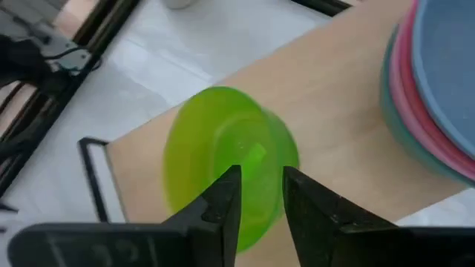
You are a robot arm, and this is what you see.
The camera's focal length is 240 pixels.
If you want to line up with the green bowl @ 401,130, is it a left or a right move? From what I can see, right.
Give the depth of the green bowl @ 401,130 relative to the camera. Close to 16.0 cm.
Robot, how far up or down in your own frame do you need to shift to line up with the green bowl @ 401,130? Offset is 0.2 cm up.
